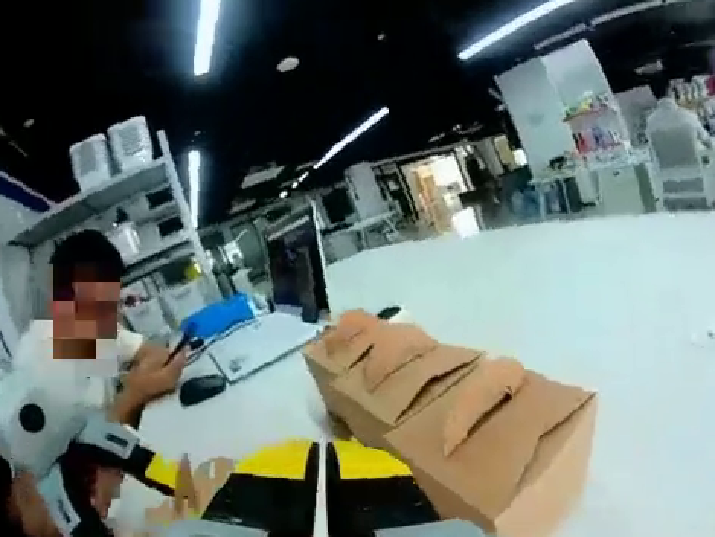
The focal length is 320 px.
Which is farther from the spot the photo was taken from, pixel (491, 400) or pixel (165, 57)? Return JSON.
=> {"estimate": "pixel (165, 57)"}
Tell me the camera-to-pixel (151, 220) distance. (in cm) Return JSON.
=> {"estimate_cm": 289}
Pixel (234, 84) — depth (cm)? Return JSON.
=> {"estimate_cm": 271}
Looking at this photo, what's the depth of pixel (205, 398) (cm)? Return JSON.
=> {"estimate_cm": 49}
